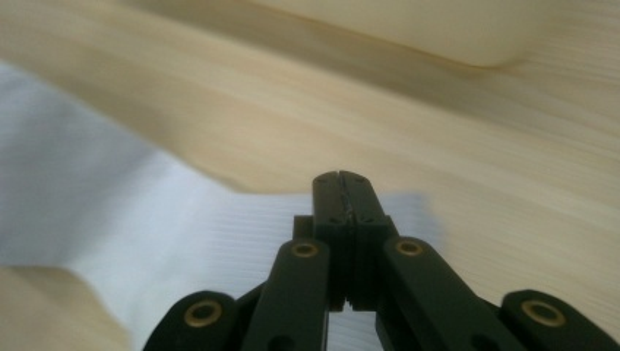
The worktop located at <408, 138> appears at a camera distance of 0.163m.
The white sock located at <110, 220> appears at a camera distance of 0.188m.
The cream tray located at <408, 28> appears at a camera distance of 0.171m.
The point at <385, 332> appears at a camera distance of 0.068m.
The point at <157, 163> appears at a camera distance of 0.192m.
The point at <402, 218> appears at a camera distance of 0.153m.
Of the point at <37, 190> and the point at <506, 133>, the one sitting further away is the point at <37, 190>.
